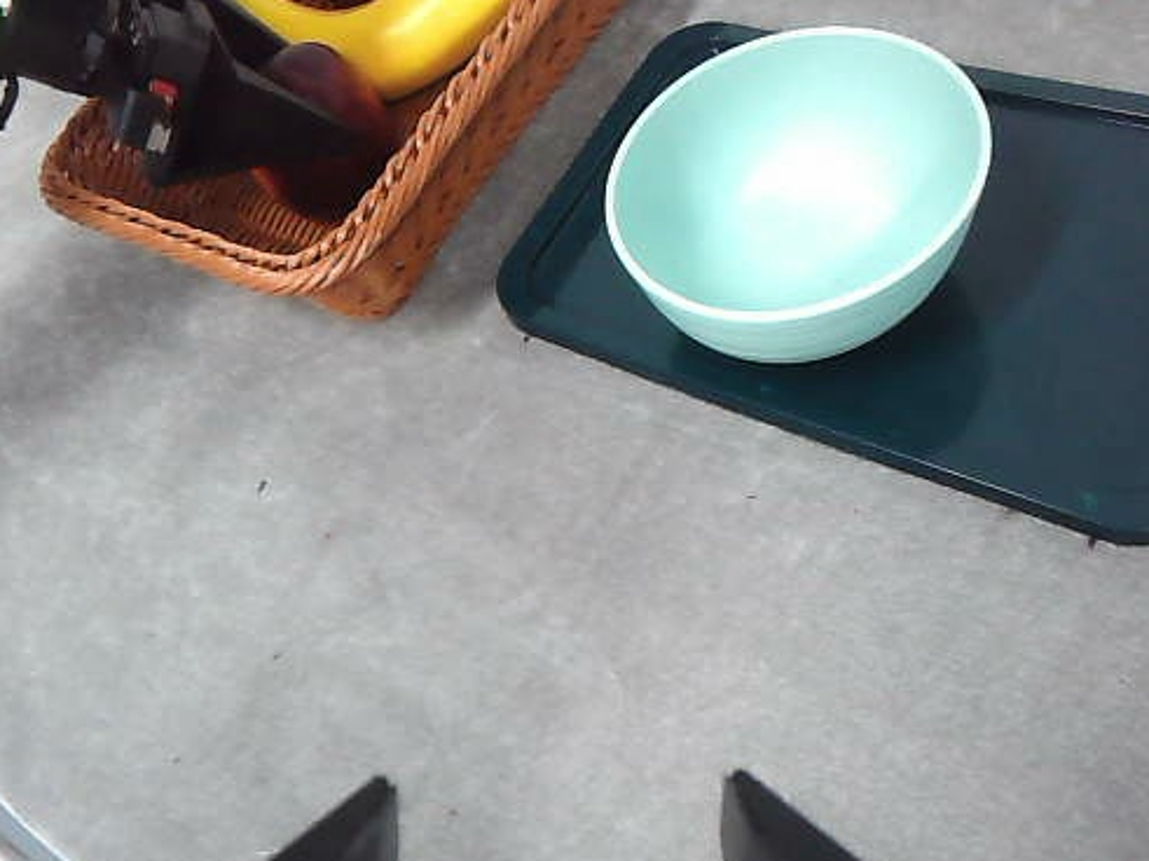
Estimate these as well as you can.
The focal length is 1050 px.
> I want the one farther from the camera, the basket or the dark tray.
The basket
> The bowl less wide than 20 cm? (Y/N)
Y
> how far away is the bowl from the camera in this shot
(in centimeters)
About 38.8 cm
